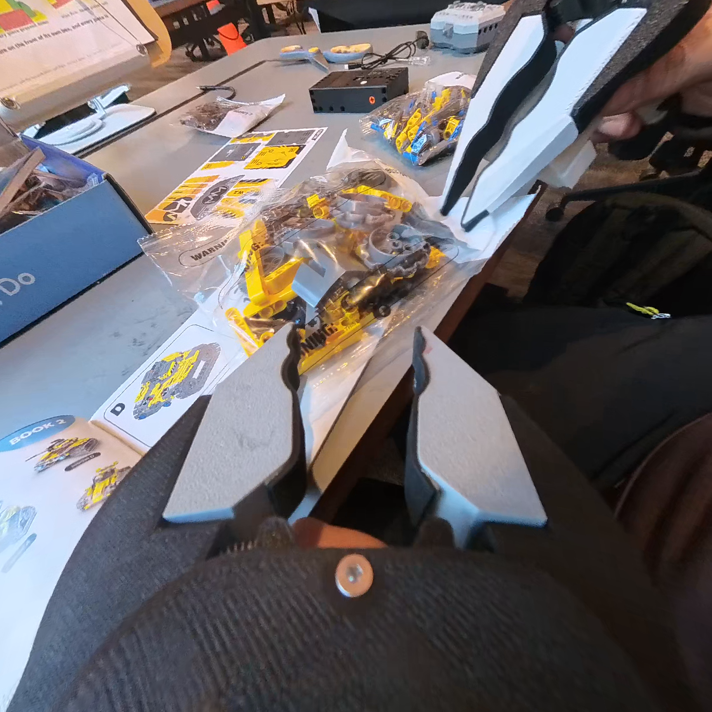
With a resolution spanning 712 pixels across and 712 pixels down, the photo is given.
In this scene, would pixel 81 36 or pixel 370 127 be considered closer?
pixel 370 127

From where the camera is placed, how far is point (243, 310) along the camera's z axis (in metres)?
0.166

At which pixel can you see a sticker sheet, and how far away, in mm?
(243, 166), 338 mm

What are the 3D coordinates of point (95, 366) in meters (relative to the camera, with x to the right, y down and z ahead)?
(-0.165, 0.006, 0.199)

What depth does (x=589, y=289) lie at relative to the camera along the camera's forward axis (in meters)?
0.638

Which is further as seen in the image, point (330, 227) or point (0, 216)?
point (0, 216)

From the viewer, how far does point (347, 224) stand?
0.569ft

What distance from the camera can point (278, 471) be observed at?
0.229ft

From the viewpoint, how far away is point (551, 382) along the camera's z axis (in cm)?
23.7

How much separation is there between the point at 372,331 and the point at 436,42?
527 mm

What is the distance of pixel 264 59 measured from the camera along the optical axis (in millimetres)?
608

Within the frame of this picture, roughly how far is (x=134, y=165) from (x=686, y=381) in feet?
1.928

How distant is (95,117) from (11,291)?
1.722ft

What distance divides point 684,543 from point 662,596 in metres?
0.025

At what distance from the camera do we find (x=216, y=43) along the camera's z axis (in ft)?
12.043

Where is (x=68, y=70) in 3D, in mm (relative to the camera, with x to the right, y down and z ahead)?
(-365, -363, 400)

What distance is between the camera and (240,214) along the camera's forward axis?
277 millimetres

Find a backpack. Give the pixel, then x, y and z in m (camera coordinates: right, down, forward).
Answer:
(630, 259), at (0.506, -0.180, 0.573)

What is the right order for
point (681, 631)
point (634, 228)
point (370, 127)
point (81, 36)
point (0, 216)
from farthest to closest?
point (634, 228) > point (81, 36) > point (370, 127) > point (0, 216) > point (681, 631)
